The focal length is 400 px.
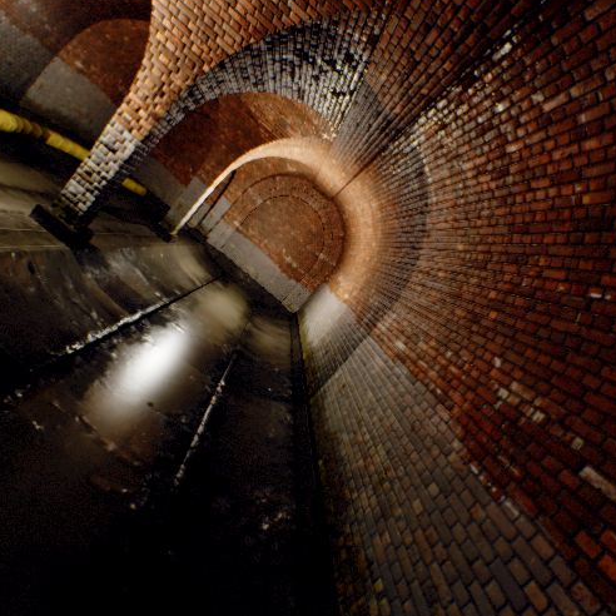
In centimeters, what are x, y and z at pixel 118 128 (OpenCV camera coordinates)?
(-264, -249, 542)

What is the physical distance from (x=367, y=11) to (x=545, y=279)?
3.06 metres

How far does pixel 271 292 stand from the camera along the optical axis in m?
16.1

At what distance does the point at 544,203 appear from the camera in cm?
345

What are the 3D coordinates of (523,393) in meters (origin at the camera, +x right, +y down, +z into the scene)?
(1.59, 0.63, 3.04)

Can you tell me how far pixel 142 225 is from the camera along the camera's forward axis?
9984 mm

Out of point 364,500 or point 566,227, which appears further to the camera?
point 364,500

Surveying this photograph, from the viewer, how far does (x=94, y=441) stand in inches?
145

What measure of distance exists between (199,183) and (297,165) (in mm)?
4198

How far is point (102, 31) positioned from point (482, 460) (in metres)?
12.9

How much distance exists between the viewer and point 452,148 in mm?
4808

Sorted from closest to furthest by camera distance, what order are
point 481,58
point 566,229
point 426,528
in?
point 426,528 < point 566,229 < point 481,58

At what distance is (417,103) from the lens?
182 inches

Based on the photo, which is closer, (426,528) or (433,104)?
(426,528)

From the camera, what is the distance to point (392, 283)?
7474 millimetres

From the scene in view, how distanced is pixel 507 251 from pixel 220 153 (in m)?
8.22

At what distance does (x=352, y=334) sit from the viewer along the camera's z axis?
7.72m

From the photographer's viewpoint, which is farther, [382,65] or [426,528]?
[382,65]

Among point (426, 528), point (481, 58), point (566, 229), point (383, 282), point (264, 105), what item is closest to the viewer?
point (426, 528)

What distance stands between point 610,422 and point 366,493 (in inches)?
87.2

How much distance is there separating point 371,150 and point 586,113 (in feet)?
15.0

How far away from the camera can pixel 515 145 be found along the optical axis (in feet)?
12.1

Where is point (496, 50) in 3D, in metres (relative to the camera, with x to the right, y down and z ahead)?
(1.52, -2.08, 3.30)
